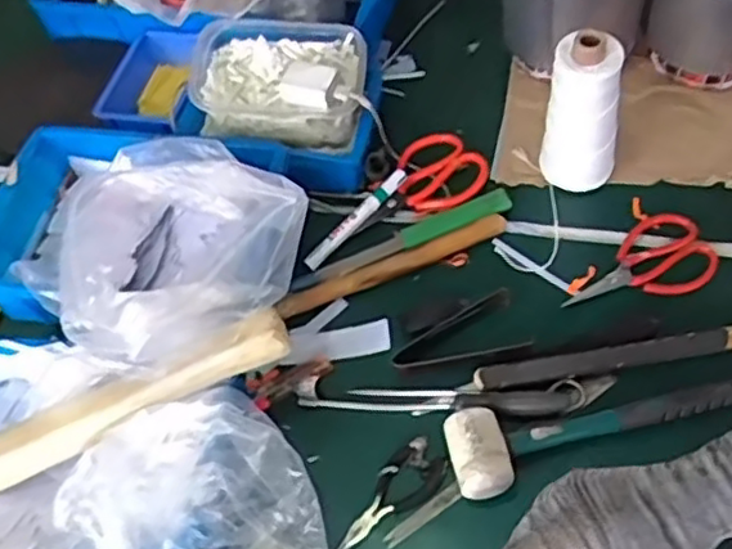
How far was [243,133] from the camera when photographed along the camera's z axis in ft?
2.713

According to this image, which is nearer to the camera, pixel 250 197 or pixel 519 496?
pixel 519 496

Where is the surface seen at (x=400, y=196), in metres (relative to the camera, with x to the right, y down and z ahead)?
(0.039, -0.081, 0.843)

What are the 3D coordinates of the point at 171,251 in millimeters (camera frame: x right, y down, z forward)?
(-178, -19, 772)

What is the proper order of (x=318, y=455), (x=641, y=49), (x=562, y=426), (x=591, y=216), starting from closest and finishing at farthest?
(x=562, y=426)
(x=318, y=455)
(x=591, y=216)
(x=641, y=49)

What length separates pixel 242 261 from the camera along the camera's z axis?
27.12 inches

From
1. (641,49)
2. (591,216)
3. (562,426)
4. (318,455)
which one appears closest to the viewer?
(562,426)

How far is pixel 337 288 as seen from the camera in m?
0.791

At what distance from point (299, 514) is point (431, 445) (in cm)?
13.6

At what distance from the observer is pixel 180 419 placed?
26.14 inches

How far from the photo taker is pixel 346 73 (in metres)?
0.818

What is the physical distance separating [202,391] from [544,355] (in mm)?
295

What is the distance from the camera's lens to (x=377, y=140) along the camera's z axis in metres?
0.832

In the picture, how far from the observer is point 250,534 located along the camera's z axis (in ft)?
1.996

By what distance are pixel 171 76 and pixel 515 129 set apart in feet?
1.300

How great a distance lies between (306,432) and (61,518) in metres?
0.211

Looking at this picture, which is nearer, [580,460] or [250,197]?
[580,460]

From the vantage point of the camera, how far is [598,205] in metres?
0.800

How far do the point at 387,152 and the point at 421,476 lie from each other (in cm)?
34.5

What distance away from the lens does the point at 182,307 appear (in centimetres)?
66.3

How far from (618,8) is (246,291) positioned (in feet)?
1.576

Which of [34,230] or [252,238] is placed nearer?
[252,238]

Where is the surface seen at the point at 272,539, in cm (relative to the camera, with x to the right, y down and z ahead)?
(-7.2, 20.6, 61.1)
